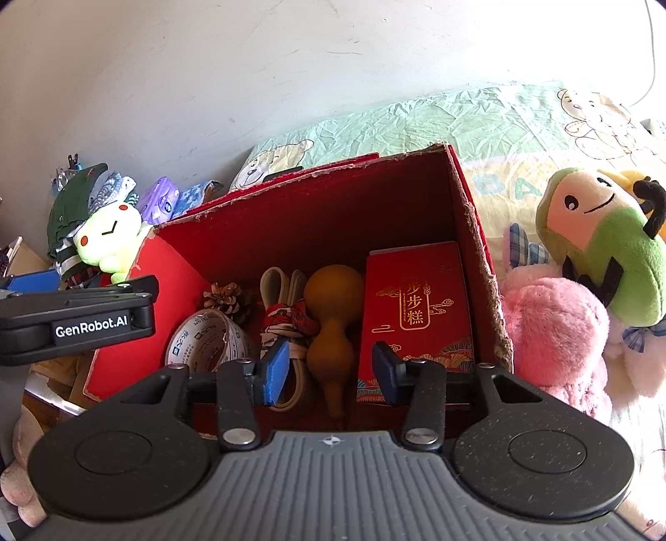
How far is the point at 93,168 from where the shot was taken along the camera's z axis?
0.565 m

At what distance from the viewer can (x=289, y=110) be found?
1.907ft

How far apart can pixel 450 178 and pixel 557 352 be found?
0.140 meters

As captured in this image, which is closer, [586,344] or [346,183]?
[586,344]

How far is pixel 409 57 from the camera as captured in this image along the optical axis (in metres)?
0.460

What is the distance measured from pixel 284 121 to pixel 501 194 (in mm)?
475

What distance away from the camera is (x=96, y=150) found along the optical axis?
0.664 m

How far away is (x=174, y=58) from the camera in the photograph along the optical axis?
1.562 feet

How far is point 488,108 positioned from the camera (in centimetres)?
42.5

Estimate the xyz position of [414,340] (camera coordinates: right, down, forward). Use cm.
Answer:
(5.7, 4.9, 20.8)

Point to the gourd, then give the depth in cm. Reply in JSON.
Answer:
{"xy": [331, 316], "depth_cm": 25.2}

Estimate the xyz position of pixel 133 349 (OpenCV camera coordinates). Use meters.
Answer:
(-0.186, 0.074, 0.239)

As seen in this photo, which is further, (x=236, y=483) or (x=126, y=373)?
(x=126, y=373)

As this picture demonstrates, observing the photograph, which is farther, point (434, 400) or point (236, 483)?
point (434, 400)

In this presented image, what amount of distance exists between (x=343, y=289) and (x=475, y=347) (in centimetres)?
11.3

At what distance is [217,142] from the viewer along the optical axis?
656mm

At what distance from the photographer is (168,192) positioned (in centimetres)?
62.2

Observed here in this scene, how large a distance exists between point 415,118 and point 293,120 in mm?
261

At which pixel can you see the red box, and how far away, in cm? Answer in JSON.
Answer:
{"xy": [479, 233], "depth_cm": 13.9}
